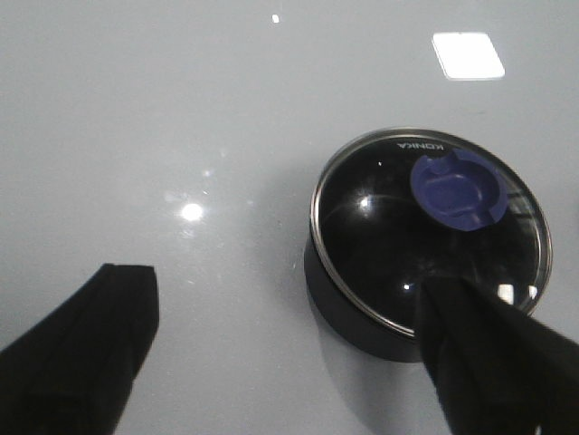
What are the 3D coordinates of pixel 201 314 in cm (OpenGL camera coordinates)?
(-7.2, -9.5, -36.2)

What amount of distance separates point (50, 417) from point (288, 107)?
433 mm

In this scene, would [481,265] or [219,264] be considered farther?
[219,264]

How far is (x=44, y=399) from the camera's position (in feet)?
0.24

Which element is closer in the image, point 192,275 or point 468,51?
point 192,275

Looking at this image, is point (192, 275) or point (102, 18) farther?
point (102, 18)

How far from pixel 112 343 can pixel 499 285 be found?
28.3cm

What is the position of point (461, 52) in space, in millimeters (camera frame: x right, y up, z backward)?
(213, 180, -555)

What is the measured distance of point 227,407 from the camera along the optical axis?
1.082ft

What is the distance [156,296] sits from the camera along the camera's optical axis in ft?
0.36

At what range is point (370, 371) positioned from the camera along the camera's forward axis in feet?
1.15

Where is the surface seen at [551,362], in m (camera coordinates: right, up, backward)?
(0.043, -0.027, -0.073)

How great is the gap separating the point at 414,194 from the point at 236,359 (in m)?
0.19

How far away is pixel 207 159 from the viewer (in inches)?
17.28

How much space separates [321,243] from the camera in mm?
306

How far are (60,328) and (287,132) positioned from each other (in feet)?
1.28

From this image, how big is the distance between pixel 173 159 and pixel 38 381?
1.228 ft

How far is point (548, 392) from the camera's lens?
0.07m

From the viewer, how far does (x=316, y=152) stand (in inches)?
17.87

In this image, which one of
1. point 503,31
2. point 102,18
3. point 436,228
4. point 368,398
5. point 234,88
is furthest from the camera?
point 503,31

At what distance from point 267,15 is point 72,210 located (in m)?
0.33

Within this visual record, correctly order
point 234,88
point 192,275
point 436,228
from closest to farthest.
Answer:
point 436,228
point 192,275
point 234,88

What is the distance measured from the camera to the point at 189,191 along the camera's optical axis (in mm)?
418
